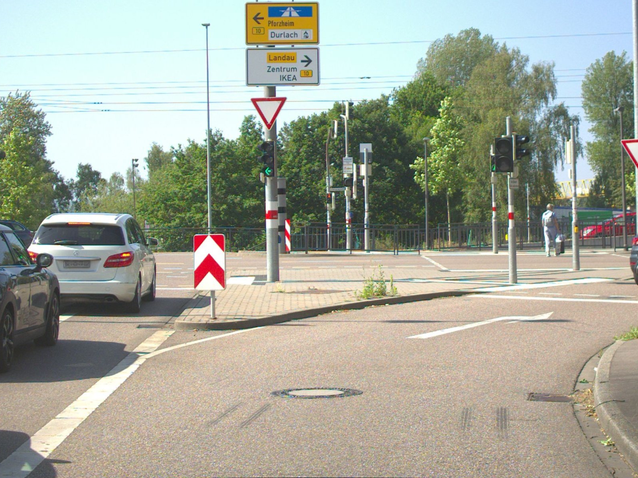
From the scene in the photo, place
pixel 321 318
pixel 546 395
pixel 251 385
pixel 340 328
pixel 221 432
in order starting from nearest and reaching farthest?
1. pixel 221 432
2. pixel 546 395
3. pixel 251 385
4. pixel 340 328
5. pixel 321 318

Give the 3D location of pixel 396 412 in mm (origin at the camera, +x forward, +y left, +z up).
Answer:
(10645, -604, -1338)

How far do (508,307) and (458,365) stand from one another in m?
8.45

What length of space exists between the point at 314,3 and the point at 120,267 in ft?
39.1

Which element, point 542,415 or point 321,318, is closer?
point 542,415

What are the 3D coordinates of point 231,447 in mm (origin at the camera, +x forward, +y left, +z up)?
(9072, 579, -1376)

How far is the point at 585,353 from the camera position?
15229 mm

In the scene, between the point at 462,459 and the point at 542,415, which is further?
the point at 542,415

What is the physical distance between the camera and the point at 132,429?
9.86 meters

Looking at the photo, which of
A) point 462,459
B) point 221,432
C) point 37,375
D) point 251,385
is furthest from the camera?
point 37,375

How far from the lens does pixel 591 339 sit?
16869mm

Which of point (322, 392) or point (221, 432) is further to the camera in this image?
point (322, 392)

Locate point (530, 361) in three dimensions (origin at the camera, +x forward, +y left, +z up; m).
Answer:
(14.11, -2.18, -1.26)

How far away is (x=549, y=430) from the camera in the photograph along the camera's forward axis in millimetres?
9682

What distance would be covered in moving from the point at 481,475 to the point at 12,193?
67.8 m

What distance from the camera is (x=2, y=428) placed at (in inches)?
389

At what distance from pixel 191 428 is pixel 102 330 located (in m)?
8.69

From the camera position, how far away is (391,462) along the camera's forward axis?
8.43m

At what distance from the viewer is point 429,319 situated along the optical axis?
19777mm

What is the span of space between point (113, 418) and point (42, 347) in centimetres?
553

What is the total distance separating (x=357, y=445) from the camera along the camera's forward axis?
9.07 metres

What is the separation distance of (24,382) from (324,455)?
4.72m

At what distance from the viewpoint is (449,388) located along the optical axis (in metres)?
12.0
